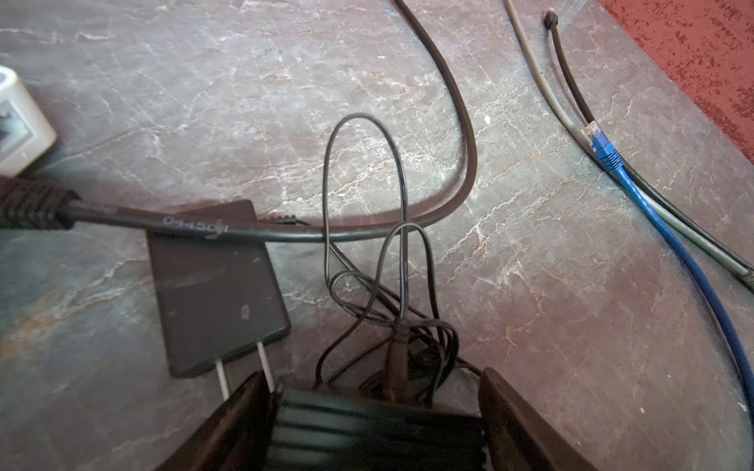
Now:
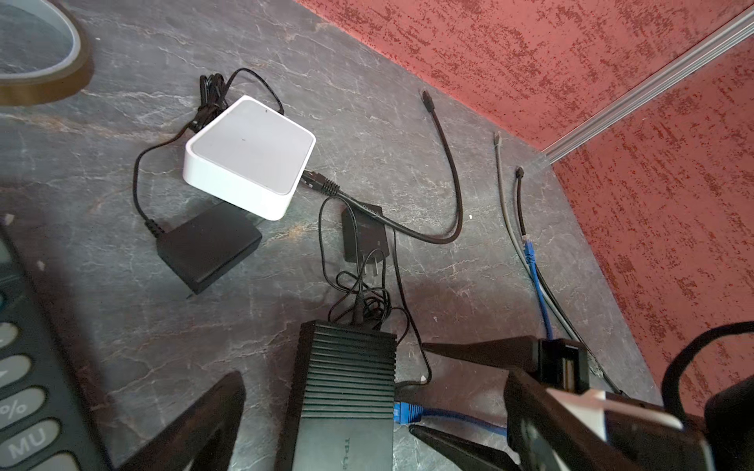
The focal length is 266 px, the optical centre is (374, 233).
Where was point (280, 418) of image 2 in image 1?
out of view
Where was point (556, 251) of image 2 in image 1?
[642, 122]
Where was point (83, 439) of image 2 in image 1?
out of view
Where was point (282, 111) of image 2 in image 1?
out of view
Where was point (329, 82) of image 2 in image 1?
out of view
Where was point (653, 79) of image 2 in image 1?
out of view
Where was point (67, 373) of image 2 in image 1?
out of view
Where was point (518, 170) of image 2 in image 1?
[548, 16]
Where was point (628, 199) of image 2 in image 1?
out of view
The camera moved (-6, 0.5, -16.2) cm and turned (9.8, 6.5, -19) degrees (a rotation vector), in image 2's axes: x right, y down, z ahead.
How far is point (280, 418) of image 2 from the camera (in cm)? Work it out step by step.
Match in image 1: out of view, so can't triangulate
Depth by eye ≈ 17.2 cm
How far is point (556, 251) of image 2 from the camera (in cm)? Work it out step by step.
Match in image 1: (642, 122)
Lens distortion: small
Without the rotation = (642, 122) rotated by (-9.8, -6.5, 19) degrees = (593, 255)
Shift in x = 593 - 556 = 37 px
Pixels from centre = 593 - 374 = 219 px
Depth = (focal length * move right - pixels from centre * move ahead) / shift = (266 * (-6) - 219 * (-16.2)) / 37 = (-1596 - (-3547.8)) / 37 = 1951.8 / 37 = 52.8 cm
